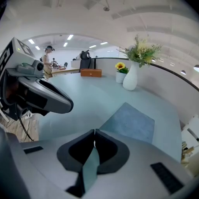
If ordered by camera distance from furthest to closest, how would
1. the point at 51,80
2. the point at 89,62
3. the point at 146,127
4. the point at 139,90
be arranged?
the point at 89,62 → the point at 51,80 → the point at 139,90 → the point at 146,127

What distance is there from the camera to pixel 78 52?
401.3 centimetres

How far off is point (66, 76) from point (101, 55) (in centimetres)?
514.8

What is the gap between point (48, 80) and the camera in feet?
1.690

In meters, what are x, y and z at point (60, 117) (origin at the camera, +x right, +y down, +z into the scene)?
(-0.133, 0.060, 0.172)

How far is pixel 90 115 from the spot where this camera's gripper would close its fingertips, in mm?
93

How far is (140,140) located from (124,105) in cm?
13.6

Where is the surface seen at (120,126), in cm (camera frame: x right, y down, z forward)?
(5.9, 7.6, 15.2)

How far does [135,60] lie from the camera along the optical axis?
0.987 ft

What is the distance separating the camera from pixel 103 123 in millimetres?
174

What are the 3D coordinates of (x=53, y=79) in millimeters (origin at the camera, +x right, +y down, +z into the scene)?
(-504, -228, 531)

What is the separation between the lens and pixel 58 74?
1162 millimetres

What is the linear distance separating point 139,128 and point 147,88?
21.67 inches

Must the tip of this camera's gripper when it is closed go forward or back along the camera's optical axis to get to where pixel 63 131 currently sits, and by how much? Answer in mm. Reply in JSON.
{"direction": "forward", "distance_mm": 30}

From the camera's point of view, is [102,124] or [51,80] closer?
[102,124]

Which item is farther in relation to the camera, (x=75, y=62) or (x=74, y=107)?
(x=75, y=62)

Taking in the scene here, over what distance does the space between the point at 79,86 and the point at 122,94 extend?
28.7 centimetres

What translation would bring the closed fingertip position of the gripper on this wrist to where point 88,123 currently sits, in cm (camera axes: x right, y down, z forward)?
(-1.8, 1.8, 6.4)

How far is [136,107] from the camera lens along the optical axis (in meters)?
0.252

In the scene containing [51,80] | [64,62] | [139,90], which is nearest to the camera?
[139,90]

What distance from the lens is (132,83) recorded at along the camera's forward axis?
0.377 metres

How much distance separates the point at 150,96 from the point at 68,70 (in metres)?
1.603

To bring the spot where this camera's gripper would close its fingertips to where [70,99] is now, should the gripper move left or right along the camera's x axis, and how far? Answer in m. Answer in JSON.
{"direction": "left", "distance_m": 0.039}

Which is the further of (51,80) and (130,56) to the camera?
(51,80)

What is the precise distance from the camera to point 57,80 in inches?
19.90

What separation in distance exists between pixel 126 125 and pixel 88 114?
129 mm

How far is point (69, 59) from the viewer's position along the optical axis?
4.041 metres
